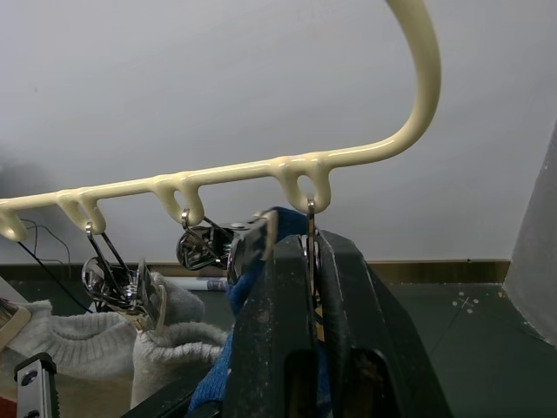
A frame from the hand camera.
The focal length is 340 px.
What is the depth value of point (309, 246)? I'd say 9.4 cm.
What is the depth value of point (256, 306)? I'd say 6.9 cm.
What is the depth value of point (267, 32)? I'd say 69.9 cm.
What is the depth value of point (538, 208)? I'd say 77.4 cm.
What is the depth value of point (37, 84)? I'd say 83.2 cm.
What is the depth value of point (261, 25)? I'd say 69.3 cm.
